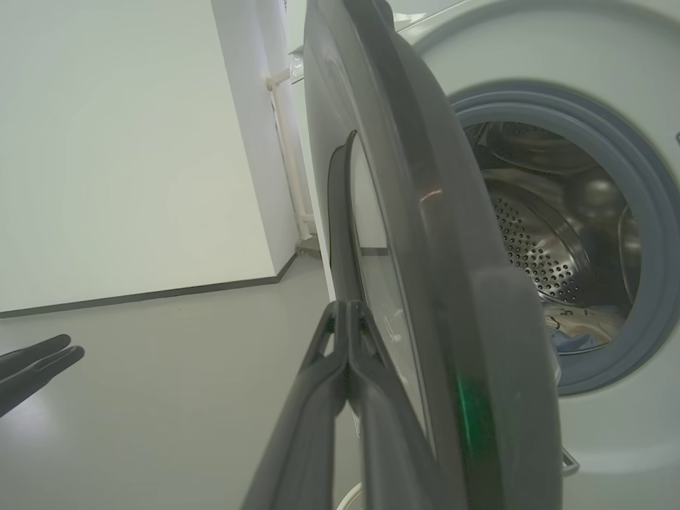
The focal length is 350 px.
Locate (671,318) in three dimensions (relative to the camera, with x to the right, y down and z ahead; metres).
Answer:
(0.255, 0.049, 0.262)

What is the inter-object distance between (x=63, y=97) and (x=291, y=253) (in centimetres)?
142.1

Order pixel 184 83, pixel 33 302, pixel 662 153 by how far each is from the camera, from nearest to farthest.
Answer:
pixel 662 153 → pixel 184 83 → pixel 33 302

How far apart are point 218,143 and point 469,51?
5.380 ft

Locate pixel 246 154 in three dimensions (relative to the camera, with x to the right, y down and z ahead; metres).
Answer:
(-0.479, -0.505, 1.733)

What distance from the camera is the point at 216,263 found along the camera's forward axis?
1896 millimetres

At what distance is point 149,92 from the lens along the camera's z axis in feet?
5.403

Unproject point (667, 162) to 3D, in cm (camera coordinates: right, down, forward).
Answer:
(22.8, -6.4, 23.6)

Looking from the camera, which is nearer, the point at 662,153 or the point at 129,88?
the point at 662,153

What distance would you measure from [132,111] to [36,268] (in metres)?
1.063

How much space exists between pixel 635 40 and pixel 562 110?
60mm

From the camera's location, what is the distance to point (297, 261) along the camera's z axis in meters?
2.120

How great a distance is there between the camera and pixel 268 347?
1.173 metres

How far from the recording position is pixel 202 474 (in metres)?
0.704

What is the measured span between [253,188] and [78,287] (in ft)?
3.738

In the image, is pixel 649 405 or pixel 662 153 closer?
pixel 662 153

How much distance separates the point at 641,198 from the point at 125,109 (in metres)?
2.042

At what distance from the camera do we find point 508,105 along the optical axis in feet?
0.986

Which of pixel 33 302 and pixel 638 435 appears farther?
pixel 33 302

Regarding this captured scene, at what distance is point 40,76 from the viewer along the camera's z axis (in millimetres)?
1647

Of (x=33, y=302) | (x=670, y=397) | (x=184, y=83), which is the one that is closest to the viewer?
(x=670, y=397)

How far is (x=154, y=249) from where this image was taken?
180.8 centimetres

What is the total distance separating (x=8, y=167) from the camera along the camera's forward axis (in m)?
1.800
